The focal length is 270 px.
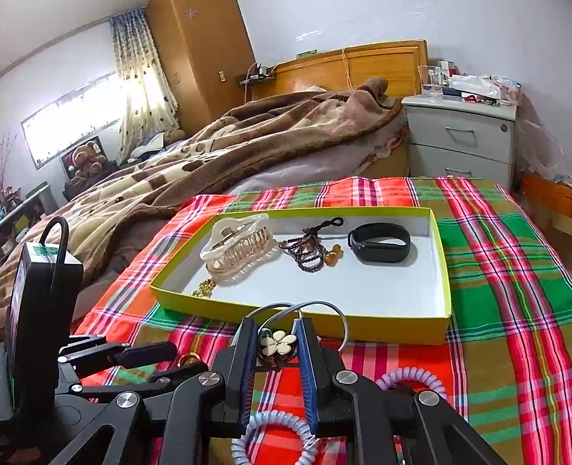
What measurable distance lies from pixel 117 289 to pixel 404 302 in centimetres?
35.3

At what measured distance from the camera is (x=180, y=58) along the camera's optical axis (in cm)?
174.4

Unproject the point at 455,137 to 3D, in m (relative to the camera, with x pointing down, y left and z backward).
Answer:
(-0.321, -0.549, -0.711)

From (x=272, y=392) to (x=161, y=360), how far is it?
4.07 inches

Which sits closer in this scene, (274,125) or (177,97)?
(274,125)

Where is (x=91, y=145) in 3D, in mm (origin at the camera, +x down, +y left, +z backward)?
(-830, 1705, -1858)

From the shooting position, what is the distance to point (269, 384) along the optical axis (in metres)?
0.172

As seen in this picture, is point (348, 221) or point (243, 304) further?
point (348, 221)

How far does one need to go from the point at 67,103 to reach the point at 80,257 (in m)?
2.287

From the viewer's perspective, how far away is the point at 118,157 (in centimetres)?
207.1

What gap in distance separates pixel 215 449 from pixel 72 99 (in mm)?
2929

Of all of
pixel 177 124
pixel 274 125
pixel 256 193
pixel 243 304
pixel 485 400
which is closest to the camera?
pixel 485 400

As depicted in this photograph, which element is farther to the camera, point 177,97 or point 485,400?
point 177,97

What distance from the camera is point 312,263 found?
0.277 m

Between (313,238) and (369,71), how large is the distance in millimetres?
1293

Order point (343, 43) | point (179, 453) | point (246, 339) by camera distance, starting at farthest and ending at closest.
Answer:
point (343, 43) → point (246, 339) → point (179, 453)

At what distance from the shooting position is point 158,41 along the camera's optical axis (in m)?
1.880

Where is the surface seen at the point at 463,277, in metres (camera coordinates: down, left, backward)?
(0.038, -0.168, -0.212)

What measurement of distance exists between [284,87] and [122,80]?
1.573m

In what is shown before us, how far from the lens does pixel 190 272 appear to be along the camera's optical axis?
0.310 m

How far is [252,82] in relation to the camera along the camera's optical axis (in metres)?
1.855

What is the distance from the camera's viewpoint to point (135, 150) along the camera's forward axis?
217.3 centimetres

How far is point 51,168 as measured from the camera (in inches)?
69.46
